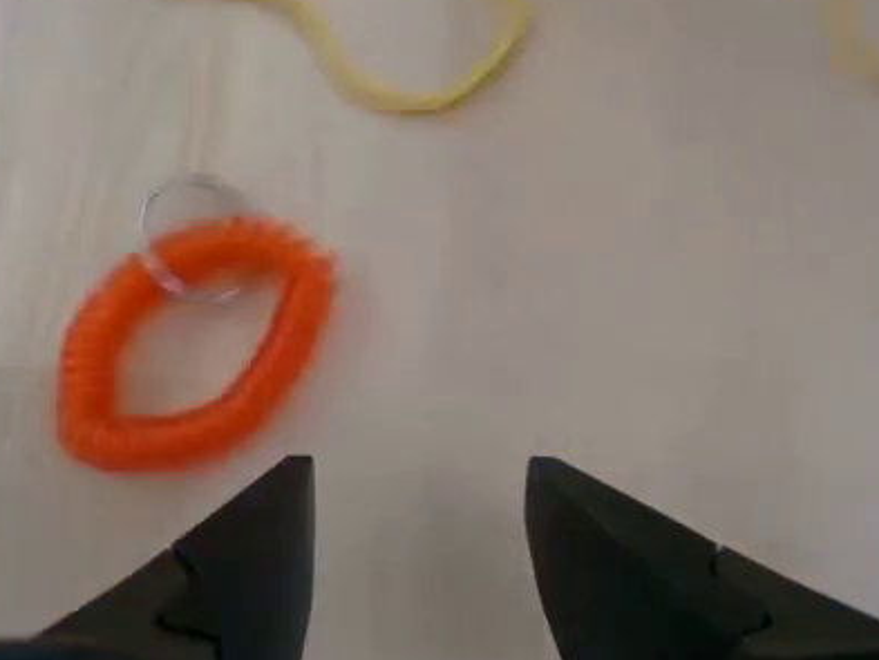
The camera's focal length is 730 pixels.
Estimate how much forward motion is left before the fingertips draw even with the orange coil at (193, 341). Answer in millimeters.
40 millimetres.
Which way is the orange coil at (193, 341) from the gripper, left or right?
Left.
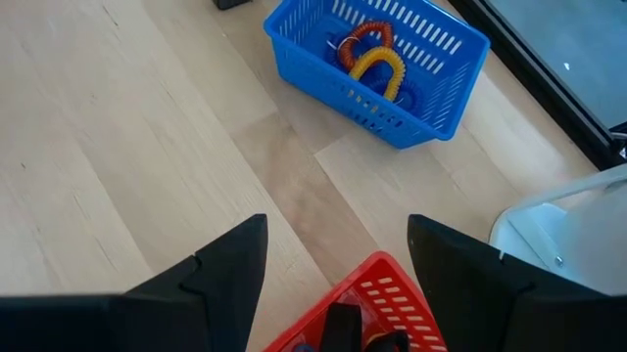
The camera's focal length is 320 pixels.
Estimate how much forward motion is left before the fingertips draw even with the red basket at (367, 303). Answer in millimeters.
82 millimetres.
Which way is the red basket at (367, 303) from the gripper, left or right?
Right.
